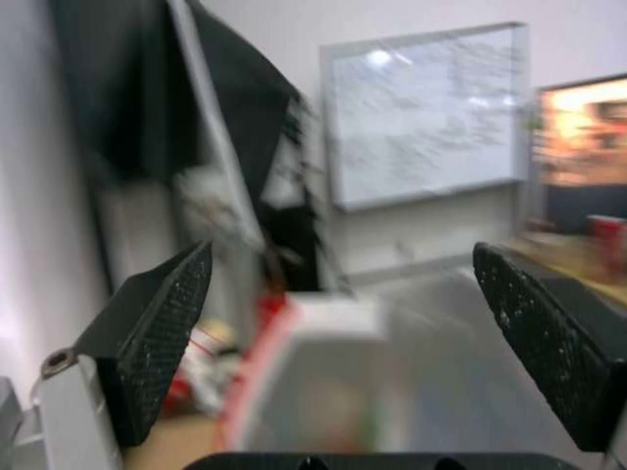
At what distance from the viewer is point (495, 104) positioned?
7.650 feet

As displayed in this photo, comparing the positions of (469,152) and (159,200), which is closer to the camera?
(159,200)

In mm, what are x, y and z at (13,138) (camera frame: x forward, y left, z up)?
(665, 639, 157)

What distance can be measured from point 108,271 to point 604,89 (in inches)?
58.43

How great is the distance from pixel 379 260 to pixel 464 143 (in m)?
0.93

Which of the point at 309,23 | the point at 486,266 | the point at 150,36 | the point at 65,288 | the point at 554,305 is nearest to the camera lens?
the point at 554,305

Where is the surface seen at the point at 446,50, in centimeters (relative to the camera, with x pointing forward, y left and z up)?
(226.3, -94.4, 100.6)

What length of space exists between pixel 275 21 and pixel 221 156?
1520 mm

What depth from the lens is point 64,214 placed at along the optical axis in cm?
77.5

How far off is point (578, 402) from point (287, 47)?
2462mm

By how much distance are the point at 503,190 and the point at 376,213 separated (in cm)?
105.2

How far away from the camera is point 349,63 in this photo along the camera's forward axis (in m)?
2.25

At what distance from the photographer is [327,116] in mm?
2300

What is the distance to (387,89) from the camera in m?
2.29

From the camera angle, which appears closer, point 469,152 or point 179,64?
point 179,64

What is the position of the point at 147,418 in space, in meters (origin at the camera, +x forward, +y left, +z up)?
(0.077, 0.041, -0.033)

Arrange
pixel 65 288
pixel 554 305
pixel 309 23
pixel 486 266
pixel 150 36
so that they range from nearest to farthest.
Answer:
pixel 554 305, pixel 486 266, pixel 65 288, pixel 150 36, pixel 309 23

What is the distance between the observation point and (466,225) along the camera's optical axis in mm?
2615

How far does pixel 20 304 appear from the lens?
2.144 ft

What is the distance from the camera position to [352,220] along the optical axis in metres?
2.56

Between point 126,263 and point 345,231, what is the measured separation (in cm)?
182.4

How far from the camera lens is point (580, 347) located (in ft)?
0.24

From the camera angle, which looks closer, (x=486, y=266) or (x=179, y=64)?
(x=486, y=266)
